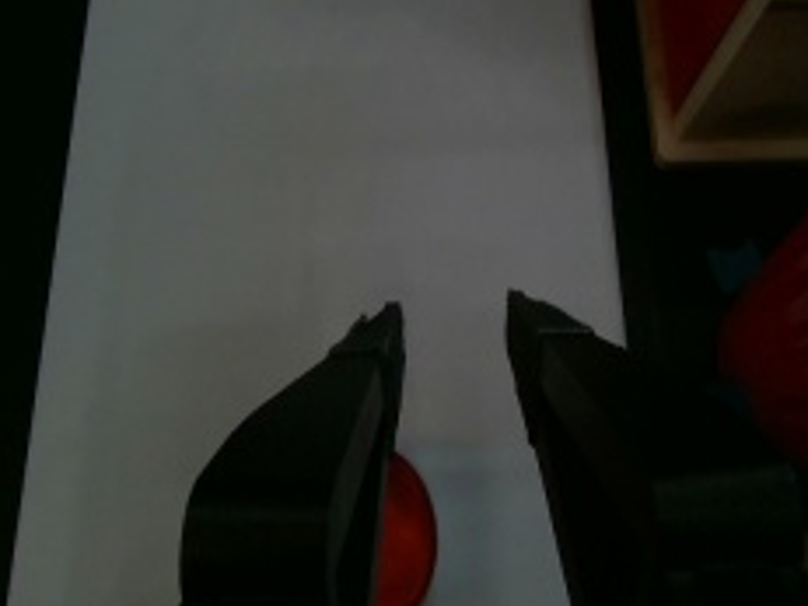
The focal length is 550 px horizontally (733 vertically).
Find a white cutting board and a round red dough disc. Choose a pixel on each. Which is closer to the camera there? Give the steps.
White cutting board: at (330, 162), depth ≈ 24.8 cm
Round red dough disc: at (393, 541), depth ≈ 18.4 cm
Comparison: 18.4 < 24.8
Closer to the camera: round red dough disc
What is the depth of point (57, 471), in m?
0.222
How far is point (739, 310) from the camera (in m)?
0.213
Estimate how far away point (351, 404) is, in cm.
9.2
